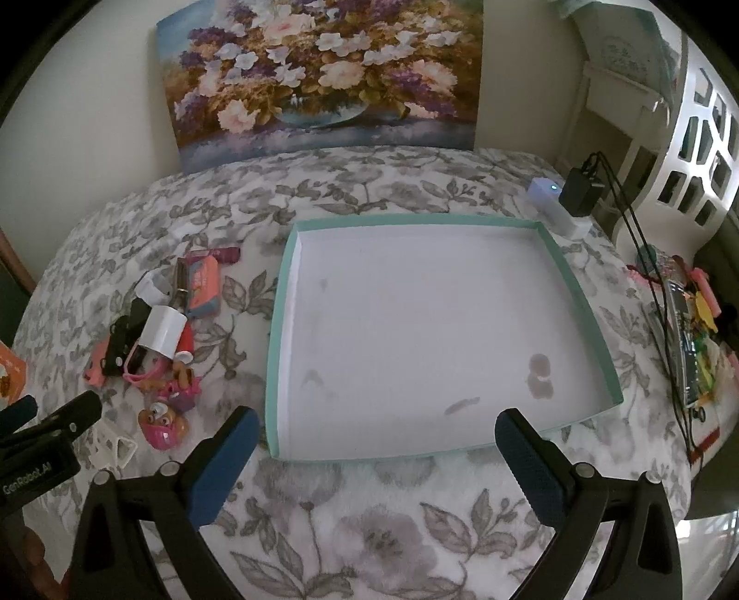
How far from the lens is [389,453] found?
0.195 meters

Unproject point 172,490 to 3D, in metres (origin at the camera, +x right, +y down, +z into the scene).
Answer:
(-0.054, 0.045, 0.052)

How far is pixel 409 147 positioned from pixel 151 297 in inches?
18.50

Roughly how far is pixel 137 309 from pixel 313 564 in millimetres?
302

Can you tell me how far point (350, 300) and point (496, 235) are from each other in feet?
0.633

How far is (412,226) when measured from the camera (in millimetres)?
296

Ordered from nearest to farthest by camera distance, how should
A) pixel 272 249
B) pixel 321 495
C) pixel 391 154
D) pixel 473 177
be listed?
pixel 321 495, pixel 272 249, pixel 473 177, pixel 391 154

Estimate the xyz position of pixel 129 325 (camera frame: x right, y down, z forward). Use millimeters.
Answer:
(-263, 0, 221)

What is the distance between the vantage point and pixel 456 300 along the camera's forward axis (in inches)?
10.31

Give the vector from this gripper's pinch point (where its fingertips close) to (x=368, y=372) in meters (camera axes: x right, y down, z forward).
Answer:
(-0.006, 0.001, 0.097)

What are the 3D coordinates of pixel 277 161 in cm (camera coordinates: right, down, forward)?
(-17.4, -29.2, 42.7)

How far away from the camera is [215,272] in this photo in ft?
0.881

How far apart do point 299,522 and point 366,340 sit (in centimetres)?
15.8

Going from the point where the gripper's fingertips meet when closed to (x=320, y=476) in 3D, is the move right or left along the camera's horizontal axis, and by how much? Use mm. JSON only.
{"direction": "left", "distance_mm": 41}

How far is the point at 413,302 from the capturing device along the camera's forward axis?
261mm

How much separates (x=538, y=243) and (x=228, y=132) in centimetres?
55.8

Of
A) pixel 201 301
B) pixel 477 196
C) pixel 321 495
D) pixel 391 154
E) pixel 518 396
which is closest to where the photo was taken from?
pixel 321 495

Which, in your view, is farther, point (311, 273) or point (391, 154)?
point (391, 154)

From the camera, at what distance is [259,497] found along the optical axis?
0.569ft

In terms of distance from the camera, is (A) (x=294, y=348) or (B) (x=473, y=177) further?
(B) (x=473, y=177)

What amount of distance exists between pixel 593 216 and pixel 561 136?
23.4 centimetres

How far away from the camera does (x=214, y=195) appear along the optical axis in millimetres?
383

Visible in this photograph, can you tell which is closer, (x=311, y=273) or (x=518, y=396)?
(x=518, y=396)

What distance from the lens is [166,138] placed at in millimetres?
413

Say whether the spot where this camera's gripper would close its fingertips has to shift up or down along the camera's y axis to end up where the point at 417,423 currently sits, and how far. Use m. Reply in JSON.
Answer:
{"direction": "down", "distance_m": 0.038}

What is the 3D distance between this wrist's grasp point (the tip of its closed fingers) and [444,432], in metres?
0.099

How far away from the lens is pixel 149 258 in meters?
0.309
